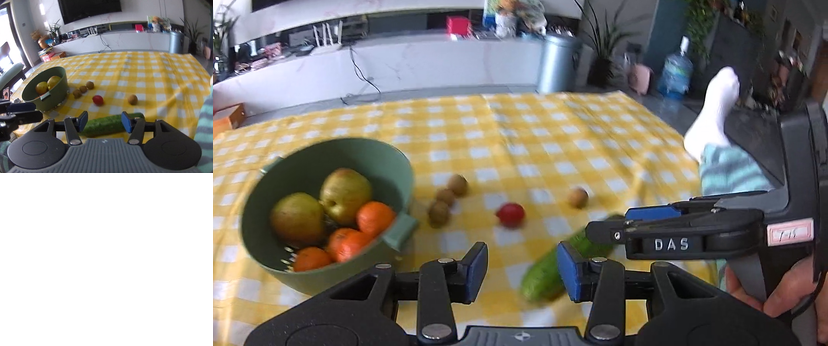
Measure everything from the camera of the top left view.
Query: The red tomato at 98,99 — how wide is it in reality? Report lengths in centimeters. Round it.
Result: 3 cm
Query: Need to know the nearer one: the cucumber at 105,125 or the table at 166,74.
Result: the cucumber
Query: the lone brown fruit at 132,99, width
Report lengths in centimeters. Round it.
Result: 3 cm
